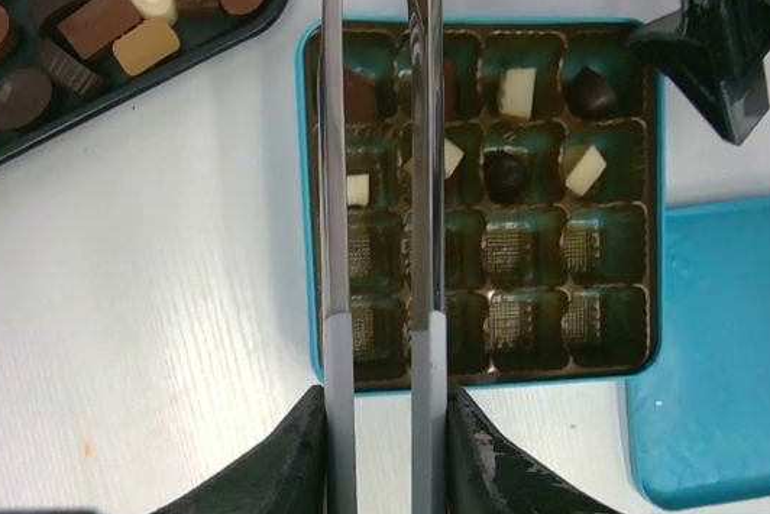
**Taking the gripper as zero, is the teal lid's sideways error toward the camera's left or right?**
right

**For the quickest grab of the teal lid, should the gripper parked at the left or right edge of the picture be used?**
right

